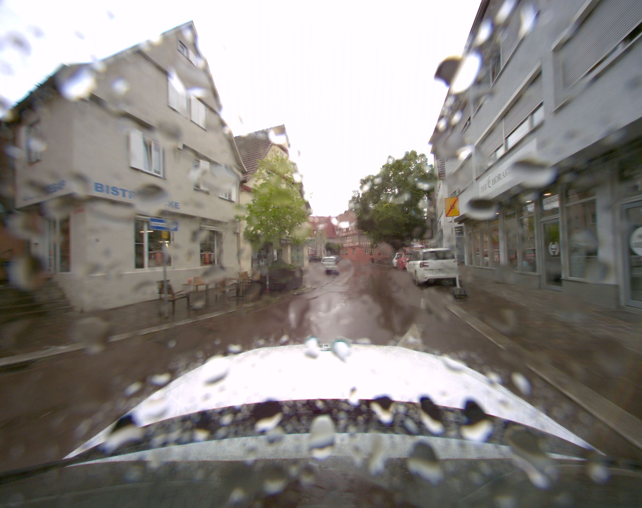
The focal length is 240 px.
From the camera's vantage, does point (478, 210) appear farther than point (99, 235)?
Yes

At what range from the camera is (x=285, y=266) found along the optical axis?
36.1 ft

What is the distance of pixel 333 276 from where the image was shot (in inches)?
693

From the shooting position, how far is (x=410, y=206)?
26842mm

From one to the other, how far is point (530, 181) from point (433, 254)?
10.9ft

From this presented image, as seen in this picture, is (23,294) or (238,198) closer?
(23,294)

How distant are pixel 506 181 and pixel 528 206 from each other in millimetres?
1682

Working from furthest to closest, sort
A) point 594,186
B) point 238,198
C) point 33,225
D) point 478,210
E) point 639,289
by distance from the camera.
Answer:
point 238,198 → point 478,210 → point 33,225 → point 594,186 → point 639,289

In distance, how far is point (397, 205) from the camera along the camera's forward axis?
84.9 ft

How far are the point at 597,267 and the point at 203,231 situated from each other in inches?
527

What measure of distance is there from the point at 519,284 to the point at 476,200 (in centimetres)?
381

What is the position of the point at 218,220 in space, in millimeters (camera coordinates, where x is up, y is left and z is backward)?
(1651, 5560, -12430)

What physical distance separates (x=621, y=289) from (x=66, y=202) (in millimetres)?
15008

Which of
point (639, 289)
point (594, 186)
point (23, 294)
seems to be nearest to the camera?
point (639, 289)

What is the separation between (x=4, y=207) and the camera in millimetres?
8147

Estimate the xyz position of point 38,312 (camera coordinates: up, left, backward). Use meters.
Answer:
(-1.62, 7.88, -6.59)

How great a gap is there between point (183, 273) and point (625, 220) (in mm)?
13727

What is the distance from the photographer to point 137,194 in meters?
8.41

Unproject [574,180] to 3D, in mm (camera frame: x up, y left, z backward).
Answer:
(2027, -7156, -6904)

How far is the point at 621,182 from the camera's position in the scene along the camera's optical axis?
5.30 m

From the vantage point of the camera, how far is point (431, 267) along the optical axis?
9898 mm

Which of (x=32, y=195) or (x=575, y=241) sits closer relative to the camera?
(x=575, y=241)

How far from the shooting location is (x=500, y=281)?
10.2 meters
